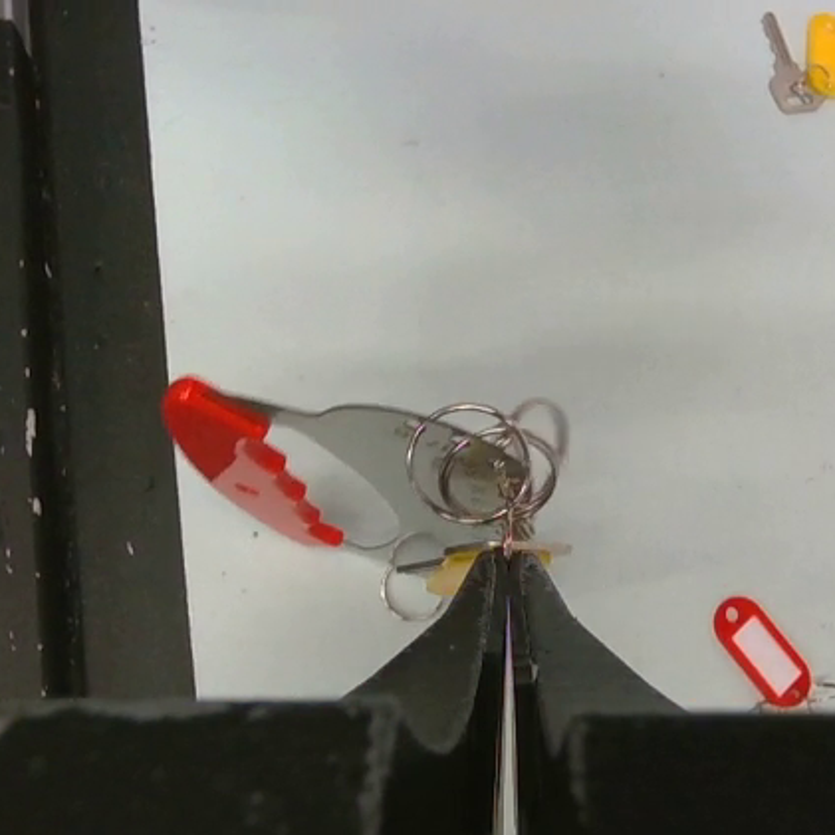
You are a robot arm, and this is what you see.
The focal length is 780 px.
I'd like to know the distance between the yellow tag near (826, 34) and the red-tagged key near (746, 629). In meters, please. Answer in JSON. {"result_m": 0.289}
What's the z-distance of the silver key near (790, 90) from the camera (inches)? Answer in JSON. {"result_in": 14.3}
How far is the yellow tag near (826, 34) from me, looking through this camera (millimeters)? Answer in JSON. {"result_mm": 371}
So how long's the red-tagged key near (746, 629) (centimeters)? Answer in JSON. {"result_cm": 4.9}
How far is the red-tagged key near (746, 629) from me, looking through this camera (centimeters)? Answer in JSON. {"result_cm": 30.2}
